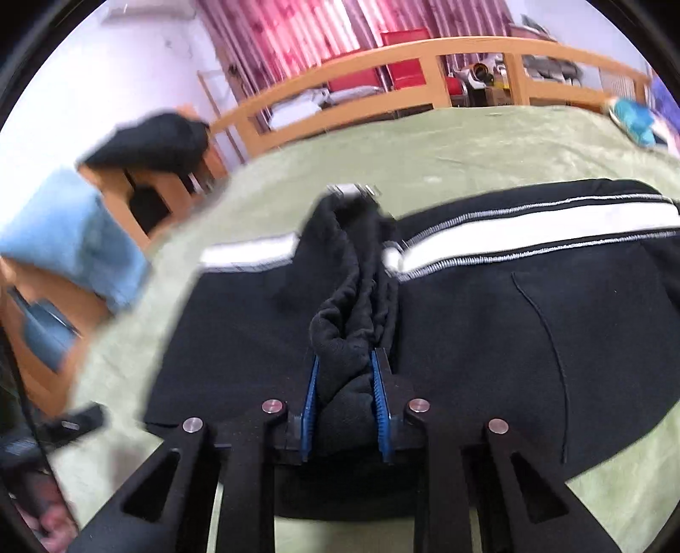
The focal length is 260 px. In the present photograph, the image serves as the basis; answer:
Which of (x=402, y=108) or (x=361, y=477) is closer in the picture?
(x=361, y=477)

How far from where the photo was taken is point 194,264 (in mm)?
471

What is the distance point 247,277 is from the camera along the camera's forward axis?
26.3 centimetres

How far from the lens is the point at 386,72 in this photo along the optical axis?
1.40m

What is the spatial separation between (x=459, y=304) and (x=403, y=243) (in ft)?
0.23

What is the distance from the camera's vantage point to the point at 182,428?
61 millimetres

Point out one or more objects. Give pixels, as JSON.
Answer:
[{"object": "wooden rail", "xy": [425, 55]}]

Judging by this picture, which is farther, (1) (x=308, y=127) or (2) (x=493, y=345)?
(1) (x=308, y=127)

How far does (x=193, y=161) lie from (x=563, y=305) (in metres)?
0.87

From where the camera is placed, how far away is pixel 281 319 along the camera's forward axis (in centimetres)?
21.2

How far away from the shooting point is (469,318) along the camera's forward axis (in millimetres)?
154

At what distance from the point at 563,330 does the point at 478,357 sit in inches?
2.30

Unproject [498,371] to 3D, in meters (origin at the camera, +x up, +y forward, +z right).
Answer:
(-0.044, 0.120, 0.083)

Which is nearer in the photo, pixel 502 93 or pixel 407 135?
pixel 407 135

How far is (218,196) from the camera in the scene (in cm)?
77.7

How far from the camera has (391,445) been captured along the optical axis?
0.06 metres

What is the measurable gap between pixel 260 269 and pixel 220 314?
6.3 cm

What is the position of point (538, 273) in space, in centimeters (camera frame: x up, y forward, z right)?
(1.2, 15.3, 14.0)
